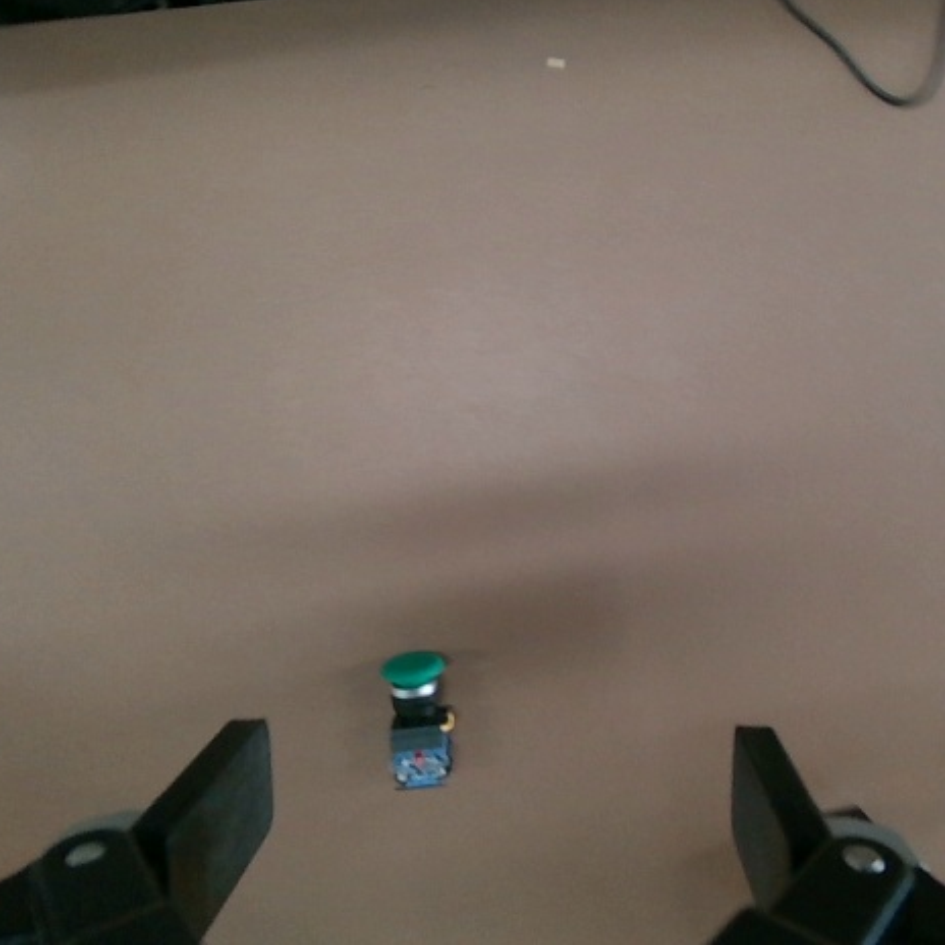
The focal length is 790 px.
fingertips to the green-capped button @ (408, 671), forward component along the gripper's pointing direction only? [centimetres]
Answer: 31.2 centimetres.
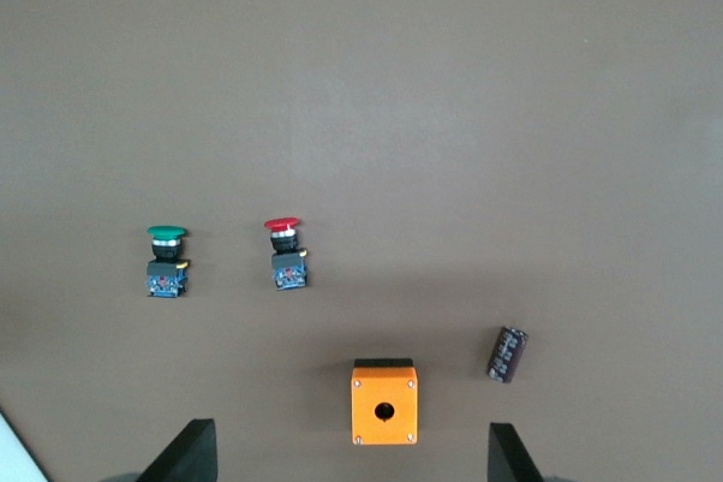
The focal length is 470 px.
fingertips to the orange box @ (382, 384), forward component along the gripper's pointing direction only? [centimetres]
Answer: 33.3 centimetres.
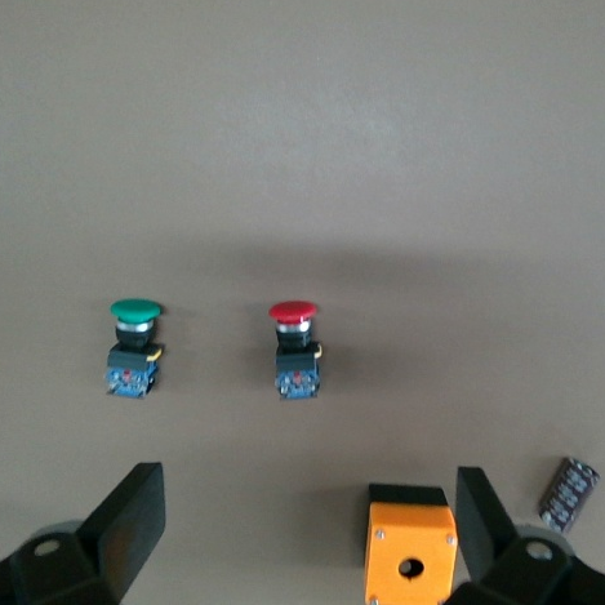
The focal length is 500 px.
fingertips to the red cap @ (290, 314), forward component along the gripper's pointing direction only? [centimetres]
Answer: 24.1 centimetres.
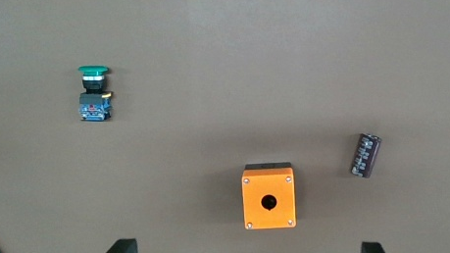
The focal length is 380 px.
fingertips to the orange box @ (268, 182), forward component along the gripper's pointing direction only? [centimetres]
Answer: 35.5 centimetres.
